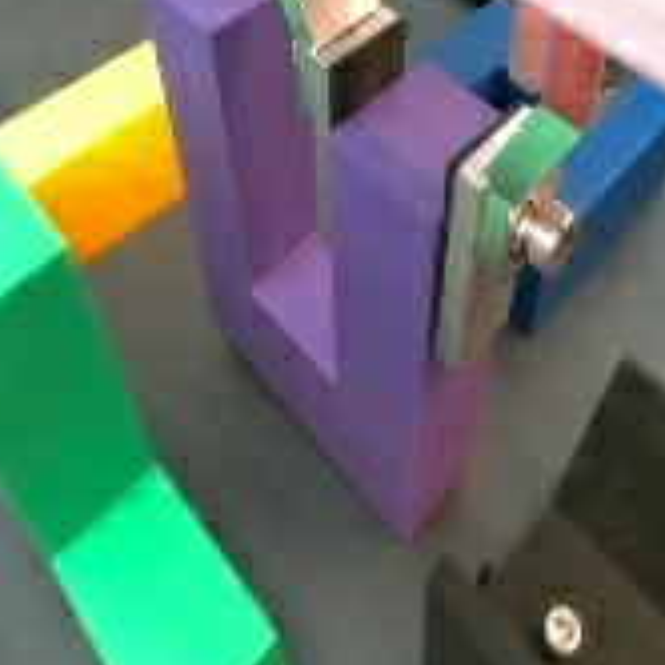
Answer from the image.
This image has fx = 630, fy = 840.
Is it the point at (374, 518) or the point at (78, 438) that's closer to the camera? Answer in JSON.
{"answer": "point at (78, 438)"}
I need to know: is the point at (322, 174) nearer the camera than the point at (586, 410) is? Answer in JSON.
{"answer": true}
Work out how far the point at (222, 598) is from the camera's viewpoint. Report lengths in inches. Answer in JSON.
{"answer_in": 5.6}
The point at (222, 230) farther than the point at (82, 326) by, in inches? Answer in JSON.
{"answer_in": 3.5}
